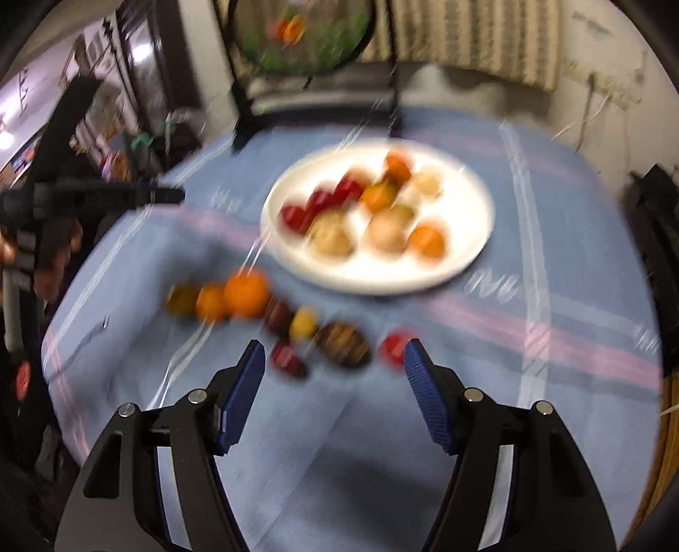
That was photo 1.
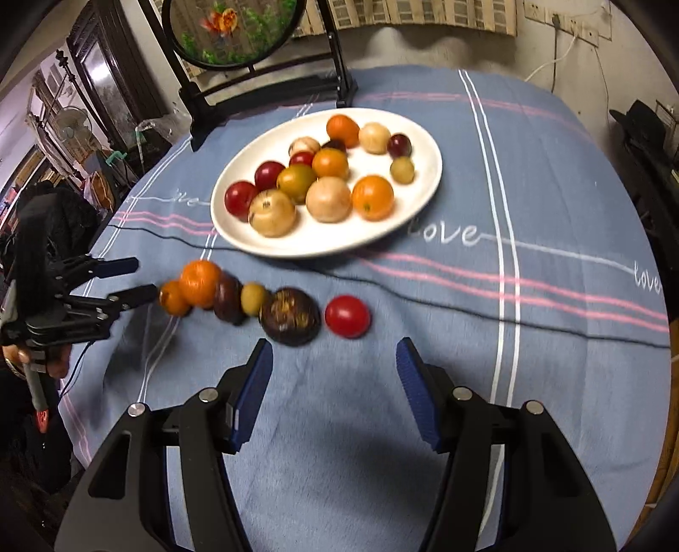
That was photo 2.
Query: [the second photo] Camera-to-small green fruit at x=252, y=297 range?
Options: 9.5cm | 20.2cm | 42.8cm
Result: 20.2cm
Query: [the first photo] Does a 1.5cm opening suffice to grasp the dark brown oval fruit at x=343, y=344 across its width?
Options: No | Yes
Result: No
